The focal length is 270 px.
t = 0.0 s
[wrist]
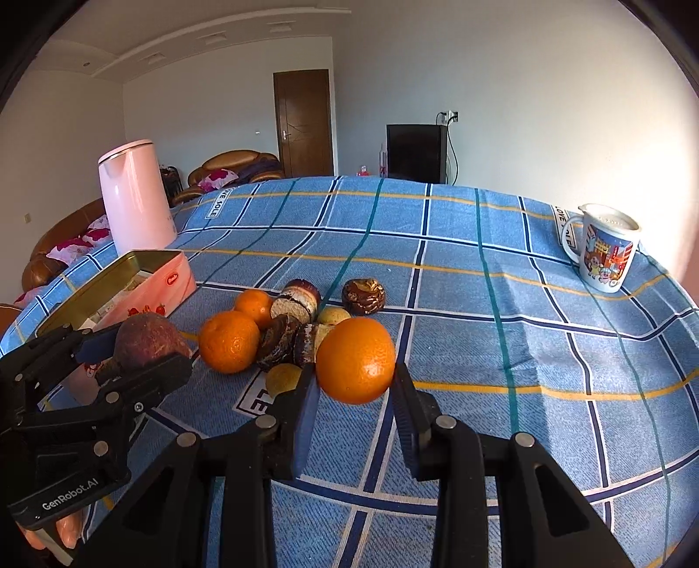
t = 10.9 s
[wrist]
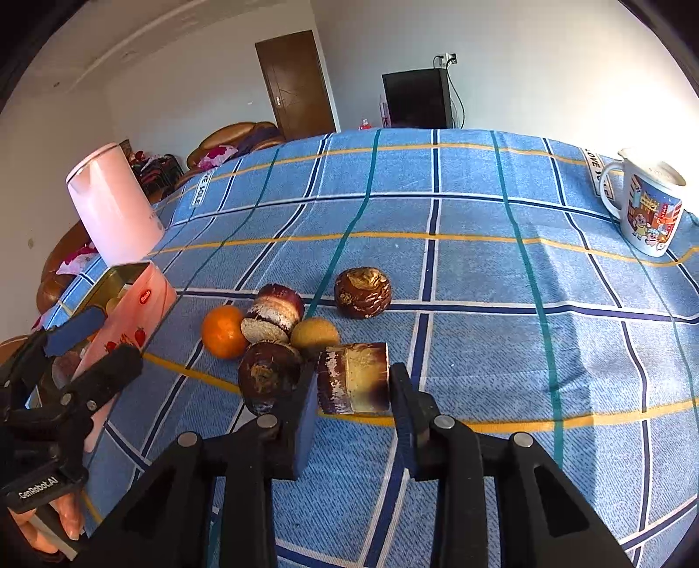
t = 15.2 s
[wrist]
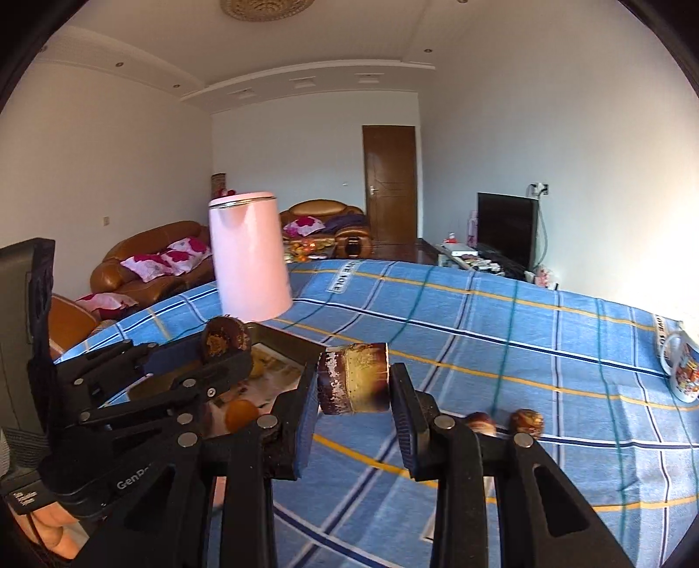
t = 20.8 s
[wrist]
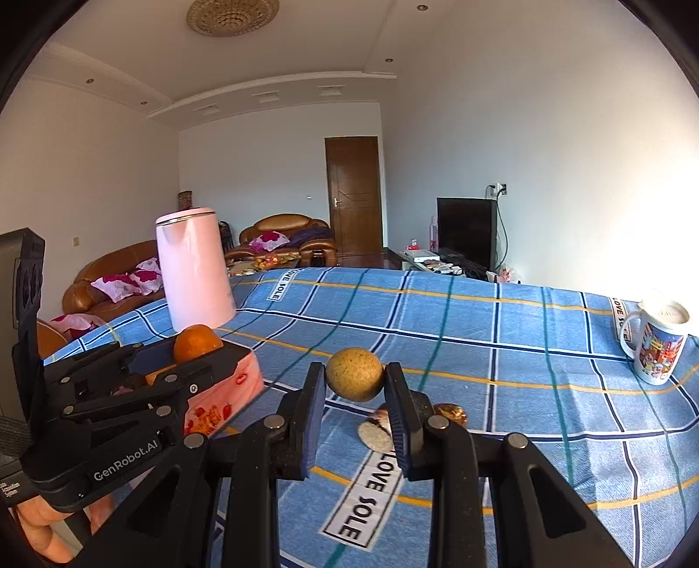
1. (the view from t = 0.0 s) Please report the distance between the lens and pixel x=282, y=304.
Estimated at 7.8in.
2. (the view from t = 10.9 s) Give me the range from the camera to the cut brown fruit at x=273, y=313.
Estimated at 5.9in.
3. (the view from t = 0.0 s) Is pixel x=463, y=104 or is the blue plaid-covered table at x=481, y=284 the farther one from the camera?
Pixel x=463, y=104 is deeper.
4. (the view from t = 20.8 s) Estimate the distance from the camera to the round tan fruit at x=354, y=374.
4.4in, roughly.
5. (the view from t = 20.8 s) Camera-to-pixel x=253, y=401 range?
Approximately 10.3in.
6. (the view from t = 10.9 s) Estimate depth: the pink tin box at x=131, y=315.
Estimated at 7.2in.
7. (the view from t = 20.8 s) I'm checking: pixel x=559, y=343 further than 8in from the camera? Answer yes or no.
yes
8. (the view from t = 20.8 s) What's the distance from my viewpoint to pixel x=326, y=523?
It's 5.4in away.
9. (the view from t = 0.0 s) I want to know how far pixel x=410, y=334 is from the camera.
That's 8.1in.
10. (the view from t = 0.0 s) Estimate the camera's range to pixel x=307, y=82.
125.1in from the camera.
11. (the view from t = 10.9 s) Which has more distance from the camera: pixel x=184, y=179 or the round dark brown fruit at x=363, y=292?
It's pixel x=184, y=179.
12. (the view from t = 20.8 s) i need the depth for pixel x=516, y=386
Roughly 9.6in from the viewpoint.
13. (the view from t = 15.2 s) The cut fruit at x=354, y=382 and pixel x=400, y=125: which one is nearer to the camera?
The cut fruit at x=354, y=382 is closer to the camera.
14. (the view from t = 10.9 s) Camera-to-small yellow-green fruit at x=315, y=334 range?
About 5.6in from the camera.
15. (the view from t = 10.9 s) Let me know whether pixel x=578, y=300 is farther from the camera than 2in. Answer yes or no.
yes
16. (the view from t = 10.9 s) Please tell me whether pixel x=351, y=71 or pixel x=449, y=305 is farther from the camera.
Pixel x=351, y=71 lies farther out.
